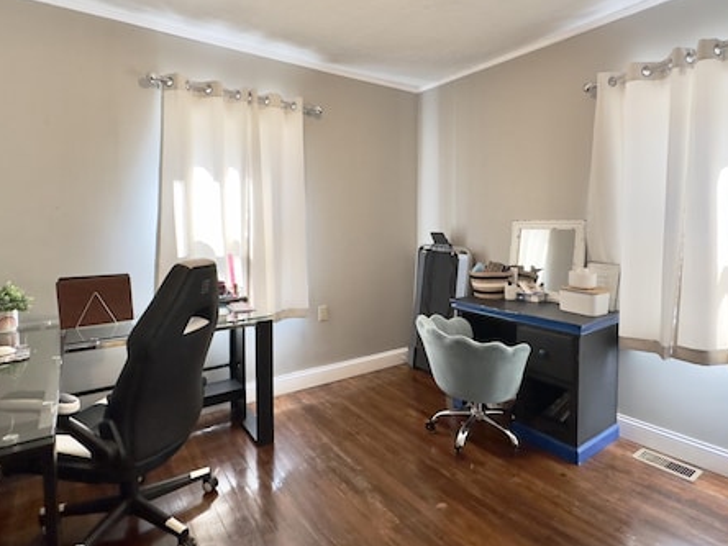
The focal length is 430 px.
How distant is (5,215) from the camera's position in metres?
2.27

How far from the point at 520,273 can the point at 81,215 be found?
2.66 meters

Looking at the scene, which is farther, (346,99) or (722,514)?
(346,99)

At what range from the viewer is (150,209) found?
2628mm

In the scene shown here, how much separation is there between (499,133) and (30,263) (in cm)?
301

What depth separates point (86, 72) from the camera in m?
2.39

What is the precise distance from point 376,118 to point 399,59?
526 millimetres

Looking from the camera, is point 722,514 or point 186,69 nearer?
point 722,514

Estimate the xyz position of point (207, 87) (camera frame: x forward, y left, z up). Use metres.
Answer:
(2.64, 0.96, 1.16)

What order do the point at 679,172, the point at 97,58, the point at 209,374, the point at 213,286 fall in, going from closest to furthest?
the point at 213,286
the point at 679,172
the point at 97,58
the point at 209,374

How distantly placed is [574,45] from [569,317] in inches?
66.3

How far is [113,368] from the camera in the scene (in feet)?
8.77

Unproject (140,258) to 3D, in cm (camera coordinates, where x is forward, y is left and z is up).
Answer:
(264, 133, 10)

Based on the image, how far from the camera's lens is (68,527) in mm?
1886

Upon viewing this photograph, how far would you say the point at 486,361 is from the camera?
224 centimetres

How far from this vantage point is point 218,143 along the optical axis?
8.85ft

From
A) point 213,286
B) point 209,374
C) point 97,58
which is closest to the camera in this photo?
point 213,286

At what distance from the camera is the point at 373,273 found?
363cm

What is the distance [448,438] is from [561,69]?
2391mm

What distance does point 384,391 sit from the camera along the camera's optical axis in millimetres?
3270

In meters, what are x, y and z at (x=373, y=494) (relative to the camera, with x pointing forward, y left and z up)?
(2.07, -0.05, -1.02)

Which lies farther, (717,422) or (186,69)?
(186,69)

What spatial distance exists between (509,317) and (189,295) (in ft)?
5.61
